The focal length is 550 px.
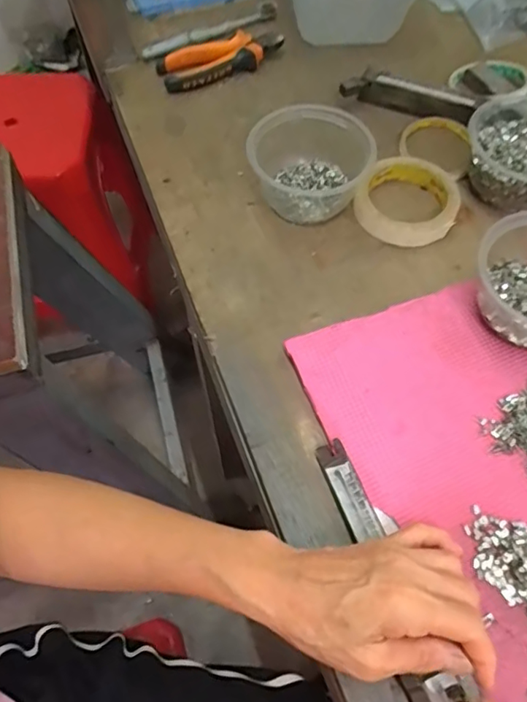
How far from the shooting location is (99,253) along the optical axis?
112.8 cm

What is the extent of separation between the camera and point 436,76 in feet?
2.07

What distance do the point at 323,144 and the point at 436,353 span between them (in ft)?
0.91

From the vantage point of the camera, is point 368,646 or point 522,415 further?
point 522,415

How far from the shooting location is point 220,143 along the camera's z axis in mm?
577

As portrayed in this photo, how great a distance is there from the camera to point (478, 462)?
40.7 cm

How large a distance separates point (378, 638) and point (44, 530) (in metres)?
0.21

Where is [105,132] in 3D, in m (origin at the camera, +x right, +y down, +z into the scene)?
(-0.336, -0.465, 1.173)

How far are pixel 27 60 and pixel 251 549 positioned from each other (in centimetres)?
142.8

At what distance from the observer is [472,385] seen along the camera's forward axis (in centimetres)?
43.7

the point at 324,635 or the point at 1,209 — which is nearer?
the point at 324,635

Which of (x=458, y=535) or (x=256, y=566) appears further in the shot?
(x=458, y=535)

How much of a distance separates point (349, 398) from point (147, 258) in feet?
2.77

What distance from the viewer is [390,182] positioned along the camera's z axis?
554 millimetres

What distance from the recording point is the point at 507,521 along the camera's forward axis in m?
0.38

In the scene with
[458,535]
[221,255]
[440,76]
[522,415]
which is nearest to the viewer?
[458,535]

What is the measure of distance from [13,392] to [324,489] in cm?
33.4

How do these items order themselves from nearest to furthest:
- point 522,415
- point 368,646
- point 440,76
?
point 368,646 < point 522,415 < point 440,76

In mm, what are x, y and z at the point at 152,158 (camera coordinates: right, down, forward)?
(-116, -201, 576)

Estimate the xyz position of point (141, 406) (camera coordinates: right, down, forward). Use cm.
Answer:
(-26.0, 11.8, 117.8)

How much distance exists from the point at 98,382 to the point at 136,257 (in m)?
0.28

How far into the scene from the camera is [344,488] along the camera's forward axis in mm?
396

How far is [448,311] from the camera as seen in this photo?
0.47 meters
